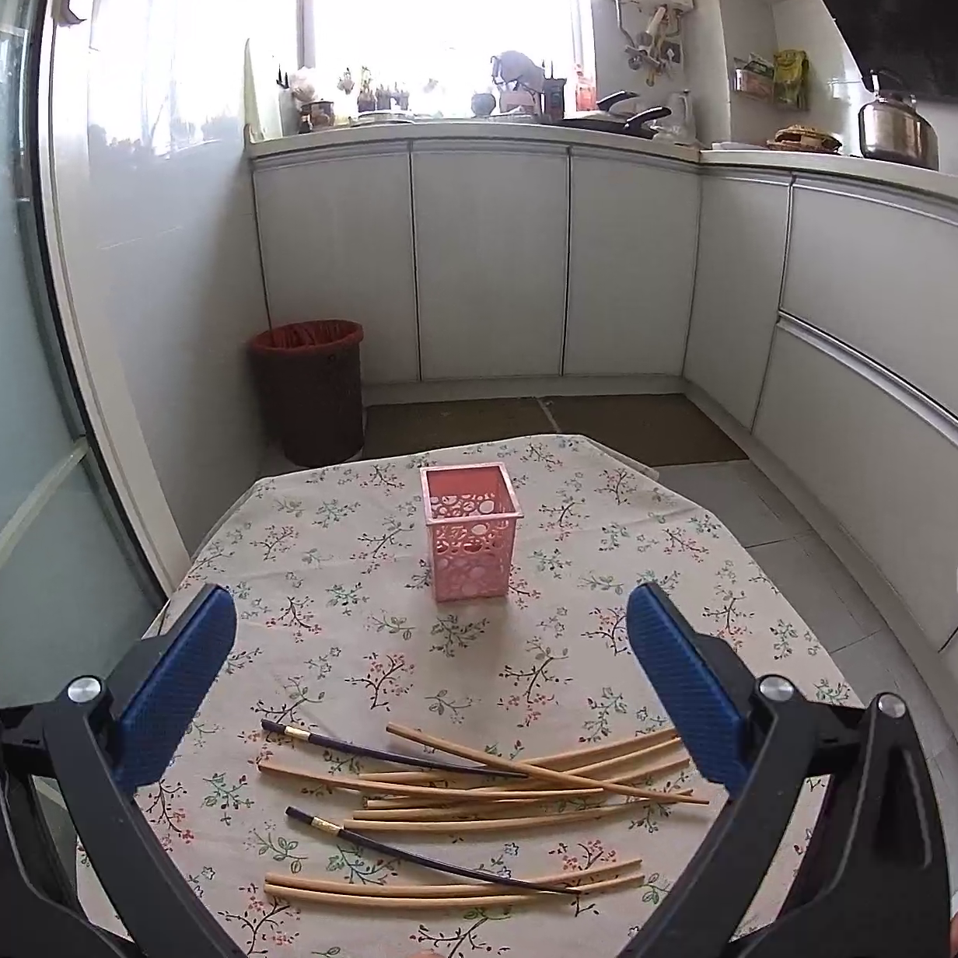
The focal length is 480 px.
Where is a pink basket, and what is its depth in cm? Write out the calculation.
Position in the image: (470, 503)
Endpoints: (468, 466), (480, 597)
Span in pixels = √((480 − 468)² + (597 − 466)²) = 132 px
True span ≈ 11.9 cm
Depth = focal length × true span ÷ span in pixels = 480 × 11.9 ÷ 132 = 43.3 cm
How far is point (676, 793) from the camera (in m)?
0.241
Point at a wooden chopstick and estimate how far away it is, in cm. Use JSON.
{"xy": [393, 728], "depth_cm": 30.6}
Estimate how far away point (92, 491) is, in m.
0.347
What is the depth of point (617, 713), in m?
0.310
